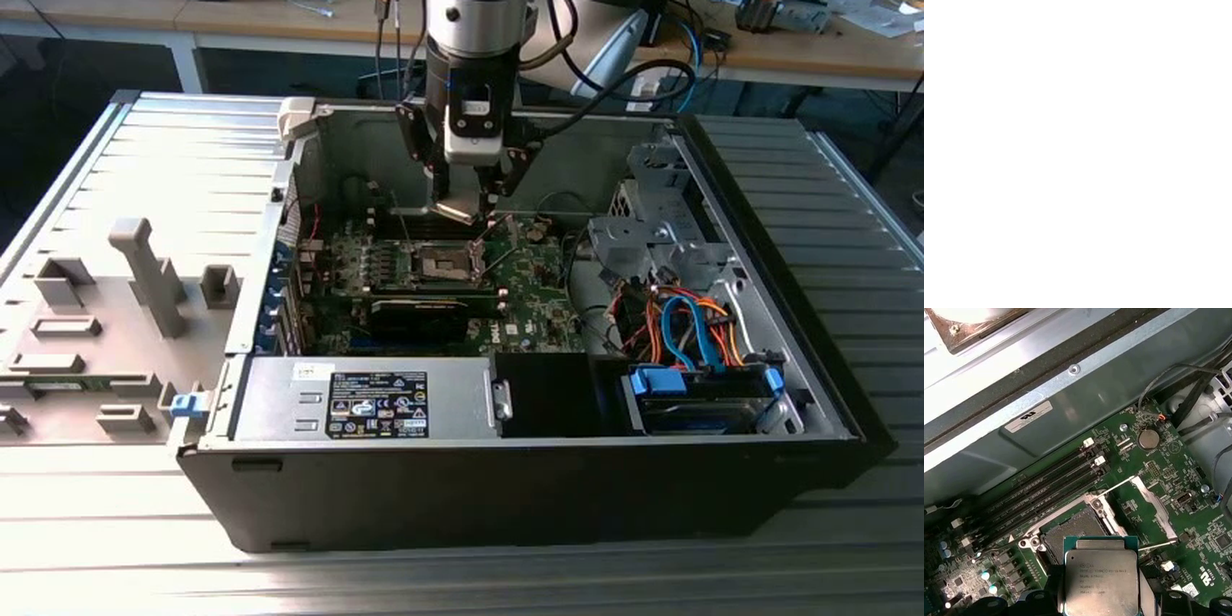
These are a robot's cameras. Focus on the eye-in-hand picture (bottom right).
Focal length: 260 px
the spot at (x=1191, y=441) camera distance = 0.274 m
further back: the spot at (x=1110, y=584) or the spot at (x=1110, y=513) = The spot at (x=1110, y=513)
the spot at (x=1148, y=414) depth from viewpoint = 0.260 m
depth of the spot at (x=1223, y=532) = 0.247 m
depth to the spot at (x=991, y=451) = 0.173 m
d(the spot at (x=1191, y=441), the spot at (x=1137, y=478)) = 0.076 m
